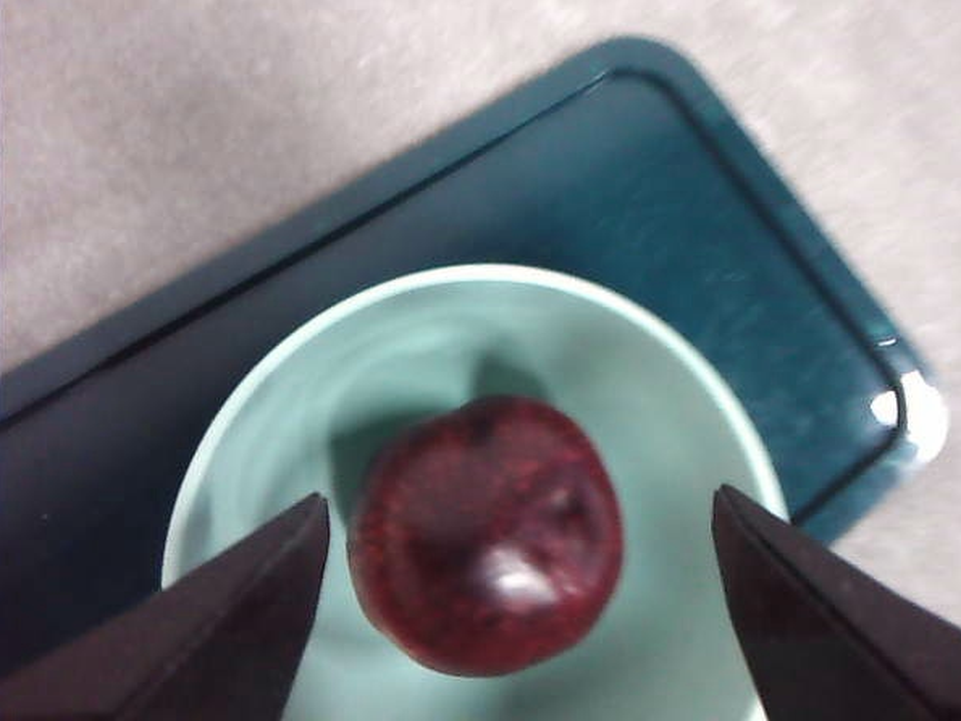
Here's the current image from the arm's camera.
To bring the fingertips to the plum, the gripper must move 0.009 m left, 0.019 m down and 0.020 m forward.
